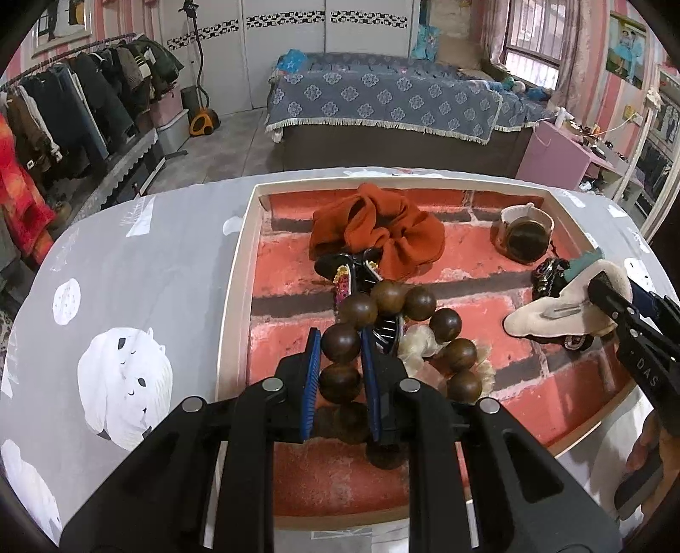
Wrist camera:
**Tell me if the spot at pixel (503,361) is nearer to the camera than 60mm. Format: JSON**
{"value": false}

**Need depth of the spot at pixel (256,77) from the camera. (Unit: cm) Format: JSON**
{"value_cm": 237.1}

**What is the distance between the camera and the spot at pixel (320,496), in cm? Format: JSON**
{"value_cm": 10.0}

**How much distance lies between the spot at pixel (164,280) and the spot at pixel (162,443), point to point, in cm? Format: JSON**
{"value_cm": 17.7}

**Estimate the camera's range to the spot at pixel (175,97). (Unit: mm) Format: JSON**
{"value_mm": 1820}

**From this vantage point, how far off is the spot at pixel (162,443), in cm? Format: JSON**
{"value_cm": 4.5}

